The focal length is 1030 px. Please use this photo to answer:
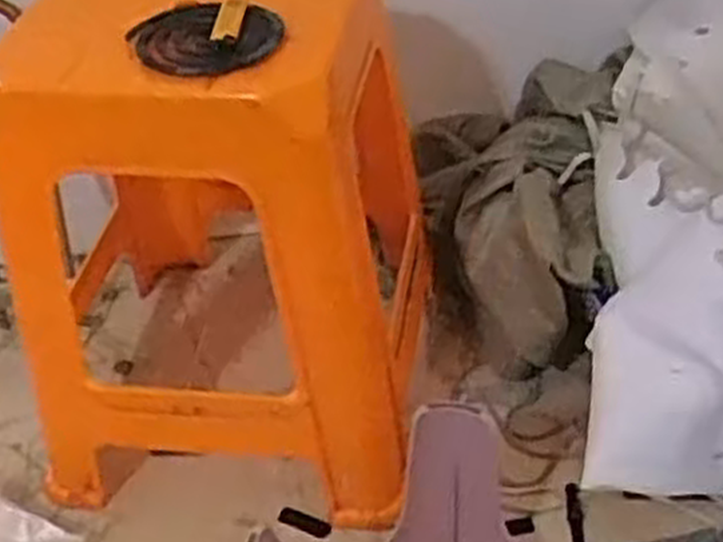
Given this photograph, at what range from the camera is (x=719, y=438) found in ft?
3.29

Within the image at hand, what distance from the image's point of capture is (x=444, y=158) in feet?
4.64

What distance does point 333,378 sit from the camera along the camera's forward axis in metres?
0.96

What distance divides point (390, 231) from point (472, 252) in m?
0.21

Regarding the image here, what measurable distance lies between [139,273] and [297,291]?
1.795 feet

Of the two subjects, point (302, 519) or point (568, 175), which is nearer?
point (302, 519)

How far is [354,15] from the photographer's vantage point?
3.267 feet

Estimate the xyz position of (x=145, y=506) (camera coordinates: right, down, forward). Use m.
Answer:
(-0.225, 0.245, 1.100)

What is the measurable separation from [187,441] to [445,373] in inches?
13.01

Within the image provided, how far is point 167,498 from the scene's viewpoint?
1107mm

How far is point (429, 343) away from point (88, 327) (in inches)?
17.24

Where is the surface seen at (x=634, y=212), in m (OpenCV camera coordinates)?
(0.325, -0.069, 1.203)

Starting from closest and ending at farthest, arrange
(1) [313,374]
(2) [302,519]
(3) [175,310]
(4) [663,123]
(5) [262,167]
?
(5) [262,167]
(1) [313,374]
(2) [302,519]
(4) [663,123]
(3) [175,310]

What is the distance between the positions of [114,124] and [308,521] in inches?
18.71

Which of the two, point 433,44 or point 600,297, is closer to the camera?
point 600,297

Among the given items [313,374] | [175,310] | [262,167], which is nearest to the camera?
[262,167]

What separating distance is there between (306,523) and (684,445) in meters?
0.39

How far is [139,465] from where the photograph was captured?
1.12 m

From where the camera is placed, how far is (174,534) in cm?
108.6

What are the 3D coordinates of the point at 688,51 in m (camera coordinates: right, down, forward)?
(0.390, -0.262, 1.189)

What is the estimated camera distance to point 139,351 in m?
1.30

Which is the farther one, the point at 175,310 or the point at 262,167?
the point at 175,310

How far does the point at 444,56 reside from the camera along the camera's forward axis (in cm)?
156.2
